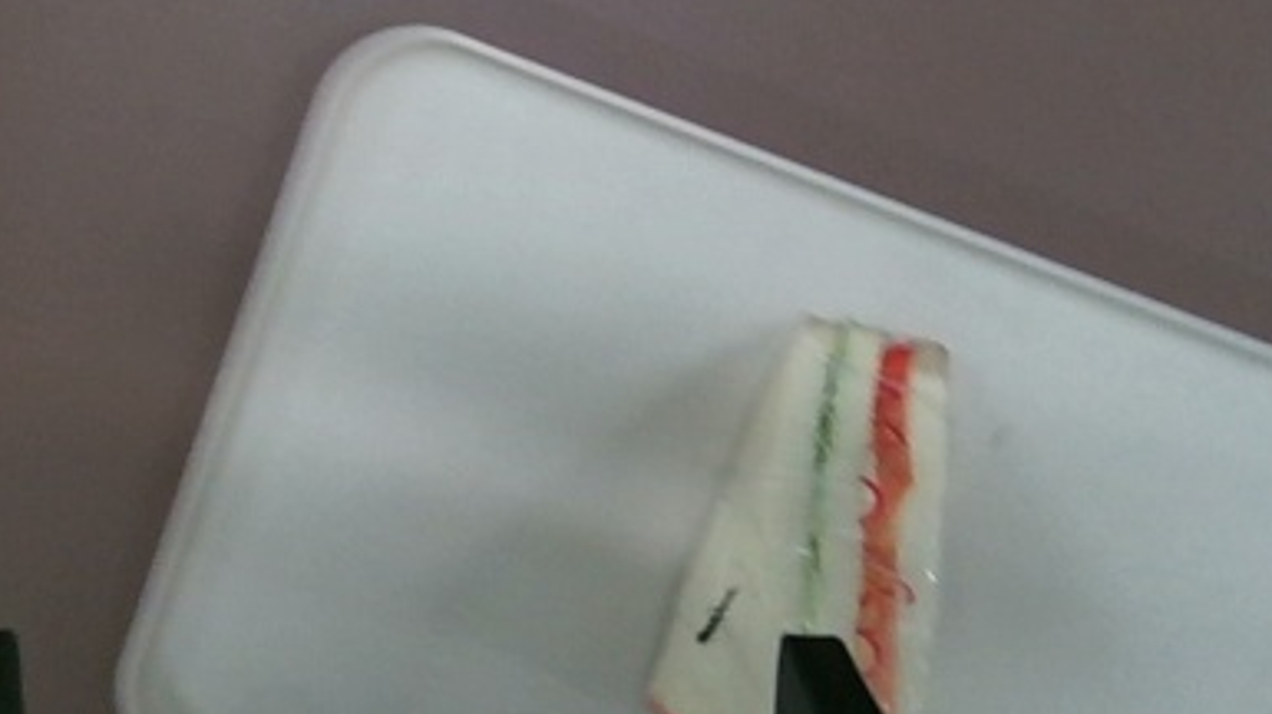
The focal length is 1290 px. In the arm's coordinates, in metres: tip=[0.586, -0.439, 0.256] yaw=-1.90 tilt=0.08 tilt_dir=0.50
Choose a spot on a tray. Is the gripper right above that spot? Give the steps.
Tray: at (431, 424)
Going straight down, the gripper lands at: (506, 315)
Error right in the image ≈ -0.025 m
Error up in the image ≈ -0.036 m
Image right, in the arm's axes = (cos(yaw), sin(yaw)) = (cos(-1.90), sin(-1.90)) = (-0.323, -0.946)
Image up, in the arm's axes = (-sin(yaw), cos(yaw)) = (0.946, -0.323)
Move = error right × image right + error up × image up = -0.025 × (-0.323, -0.946) + (-0.036) × (0.946, -0.323) = (-0.026, 0.035) m
Goal = tip + move = (0.586, -0.439) + (-0.026, 0.035) = (0.560, -0.404) m
Distance to move = √((-0.026)² + 0.035²) = 0.044 m
Lined up (within 0.02 m)? 0.044 ≥ 0.02, so no
